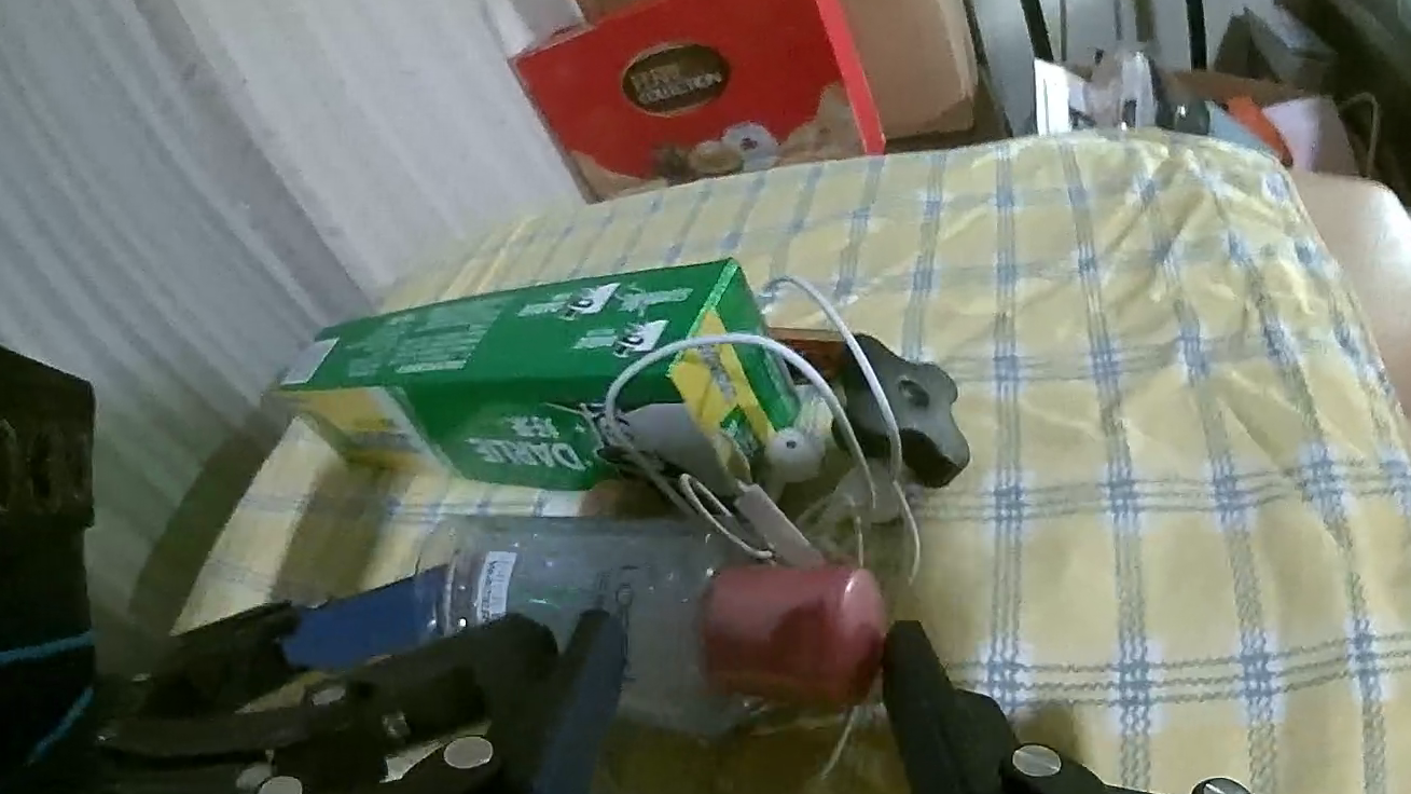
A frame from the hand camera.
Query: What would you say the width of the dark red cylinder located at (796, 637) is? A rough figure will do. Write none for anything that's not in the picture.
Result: Roughly 34 millimeters.
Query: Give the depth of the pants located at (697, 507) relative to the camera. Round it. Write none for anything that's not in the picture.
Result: none
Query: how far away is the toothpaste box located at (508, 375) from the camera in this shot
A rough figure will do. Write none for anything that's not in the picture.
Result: About 167 millimeters from the camera.
